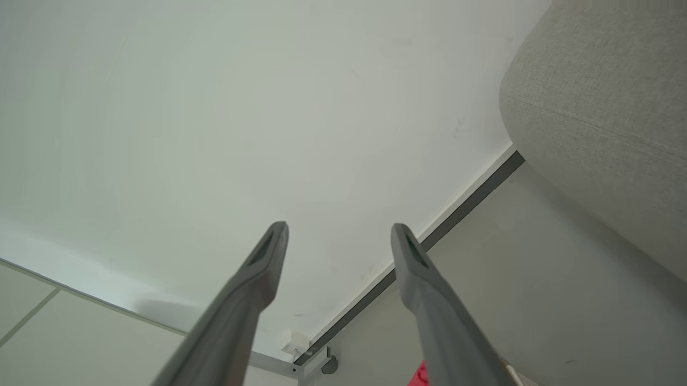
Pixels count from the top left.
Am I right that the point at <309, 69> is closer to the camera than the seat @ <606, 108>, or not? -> no
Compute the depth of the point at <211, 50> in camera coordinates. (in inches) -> 21.0 inches
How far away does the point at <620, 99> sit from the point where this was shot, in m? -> 0.198 metres
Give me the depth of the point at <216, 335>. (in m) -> 0.064 metres
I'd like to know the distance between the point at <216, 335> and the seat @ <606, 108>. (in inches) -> 12.5 inches
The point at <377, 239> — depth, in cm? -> 80.4 centimetres
